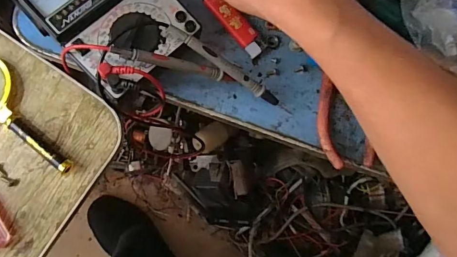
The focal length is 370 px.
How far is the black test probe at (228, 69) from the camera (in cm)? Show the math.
Edges: (169, 24), (280, 106)
Actual size ≈ 13.2 cm
Size in the image = √((280 − 169)² + (106 − 24)²) = 138 px
Depth = focal length × actual size / size in the image = 370 × 13.2 / 138 = 35.4 cm
